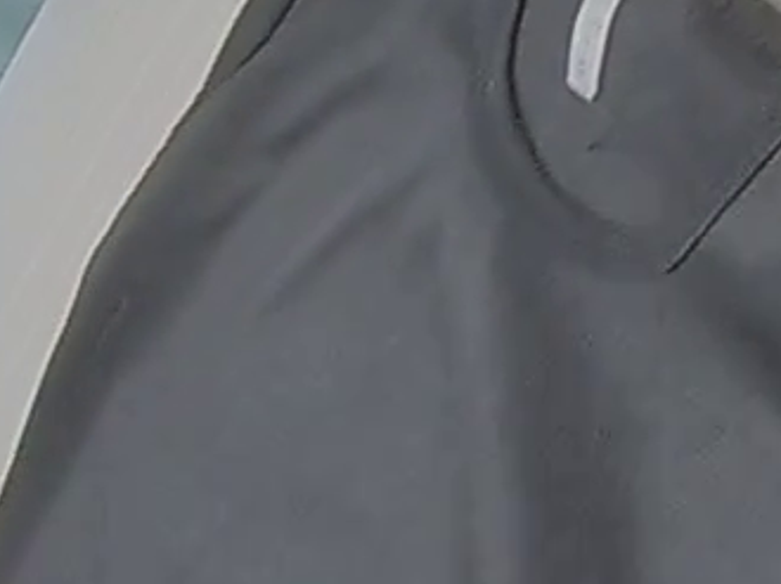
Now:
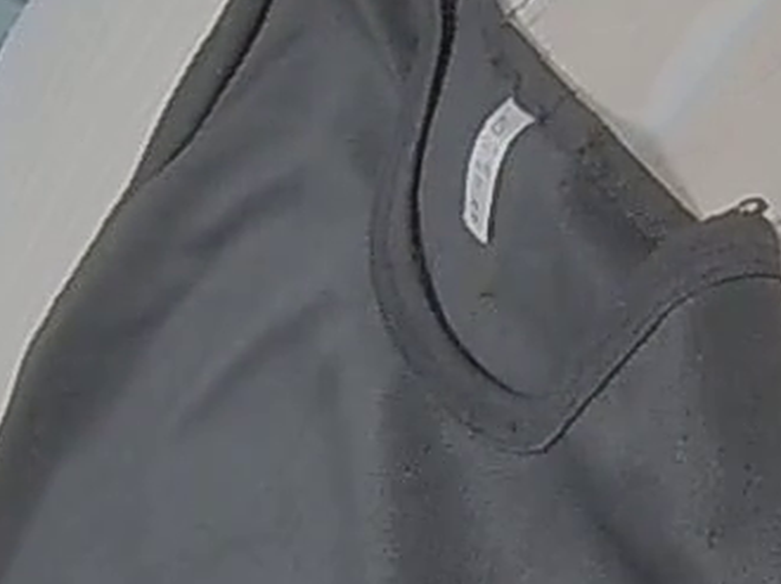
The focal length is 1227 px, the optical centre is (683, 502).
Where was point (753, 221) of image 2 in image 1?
out of view
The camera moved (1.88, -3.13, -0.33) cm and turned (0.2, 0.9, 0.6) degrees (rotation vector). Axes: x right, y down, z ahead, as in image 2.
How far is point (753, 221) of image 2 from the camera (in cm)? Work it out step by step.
Same point in image 1: out of view, so can't triangulate
Depth by eye ≈ 20.1 cm
